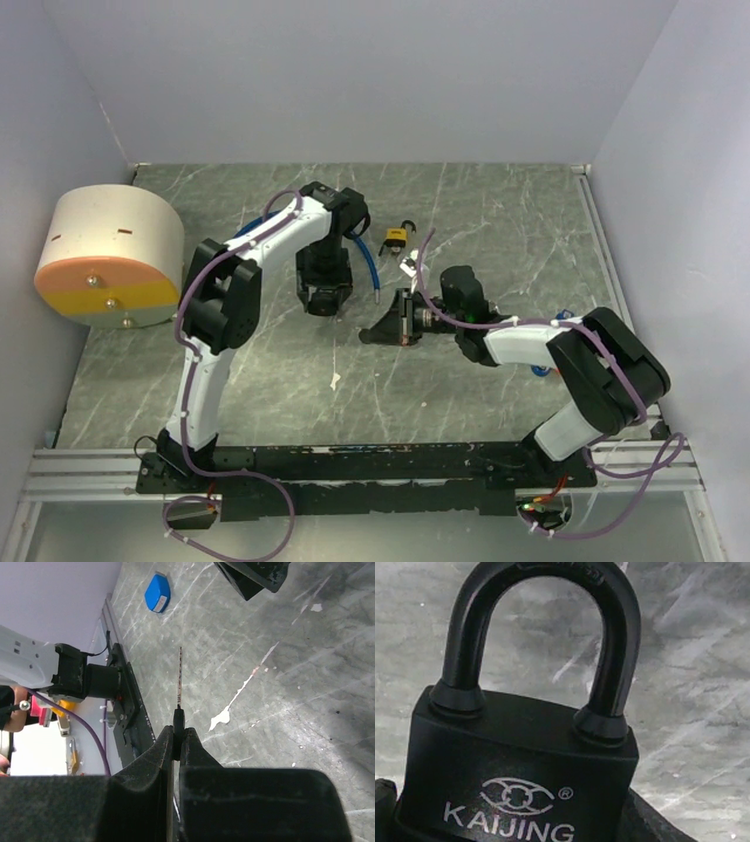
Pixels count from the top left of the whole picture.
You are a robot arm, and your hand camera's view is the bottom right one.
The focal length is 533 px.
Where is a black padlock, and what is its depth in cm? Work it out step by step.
Pixel: (524, 770)
Endpoints: (418, 702), (634, 740)
Apparent size = √((634 - 418)² + (740 - 702)²) = 219 px
Real size ≈ 5.2 cm
Distance from the camera = focal length × real size / apparent size = 533 × 5.2 / 219 = 12.7 cm
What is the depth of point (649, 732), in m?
0.199
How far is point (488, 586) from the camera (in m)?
0.110
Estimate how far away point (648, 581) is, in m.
0.147
